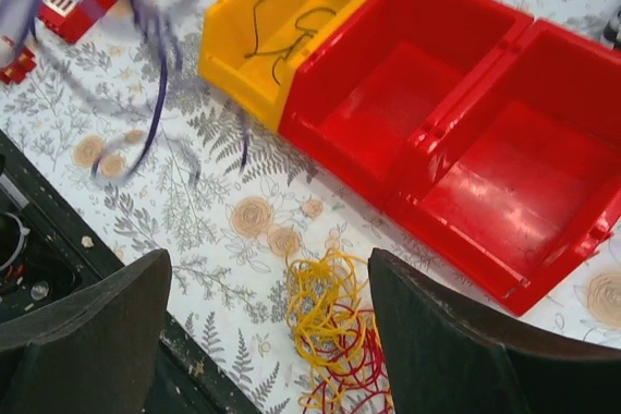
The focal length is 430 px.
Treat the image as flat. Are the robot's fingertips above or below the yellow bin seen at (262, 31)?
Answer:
below
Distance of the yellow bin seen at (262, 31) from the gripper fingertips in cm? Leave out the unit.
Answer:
36.0
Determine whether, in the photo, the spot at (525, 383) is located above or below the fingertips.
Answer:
below
